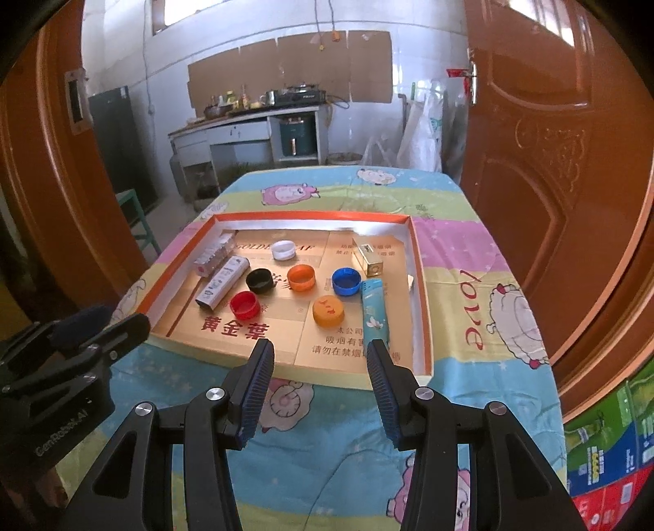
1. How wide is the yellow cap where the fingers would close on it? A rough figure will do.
Somewhere near 3 centimetres.
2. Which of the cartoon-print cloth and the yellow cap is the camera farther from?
The yellow cap is further away.
